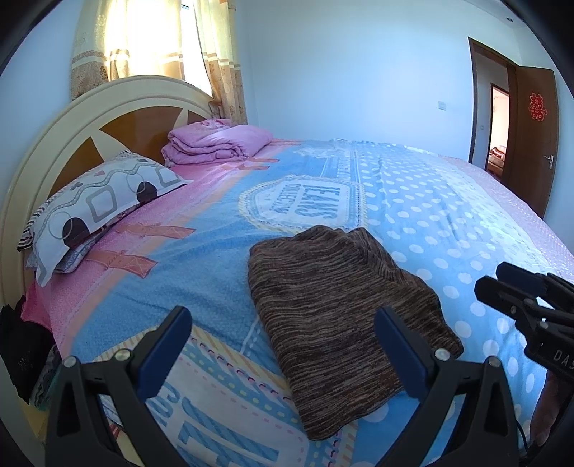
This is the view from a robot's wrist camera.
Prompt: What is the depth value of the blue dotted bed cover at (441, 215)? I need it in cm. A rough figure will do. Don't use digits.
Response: forty-five centimetres

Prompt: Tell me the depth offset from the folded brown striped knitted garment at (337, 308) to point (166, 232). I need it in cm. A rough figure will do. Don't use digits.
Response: twenty centimetres

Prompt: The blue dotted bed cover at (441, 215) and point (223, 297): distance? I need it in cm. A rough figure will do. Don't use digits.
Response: fifty-four centimetres

